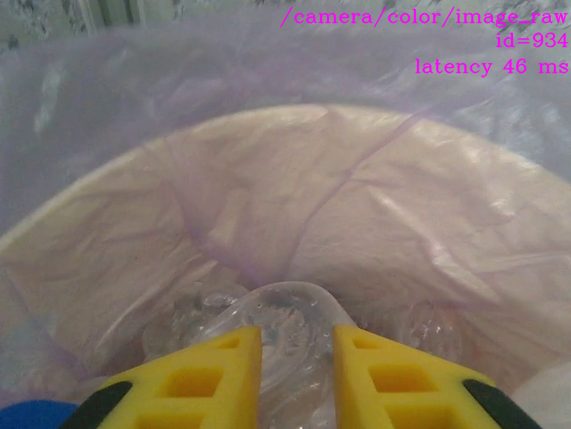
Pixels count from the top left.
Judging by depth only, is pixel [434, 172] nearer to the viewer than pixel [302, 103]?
no
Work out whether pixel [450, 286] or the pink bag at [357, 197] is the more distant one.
pixel [450, 286]
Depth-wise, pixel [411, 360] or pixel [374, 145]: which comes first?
pixel [411, 360]
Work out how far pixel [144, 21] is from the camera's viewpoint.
33.5 centimetres
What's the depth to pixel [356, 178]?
16.1 centimetres
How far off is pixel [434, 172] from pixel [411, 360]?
10.3 centimetres
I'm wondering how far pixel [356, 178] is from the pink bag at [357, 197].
1.5 centimetres
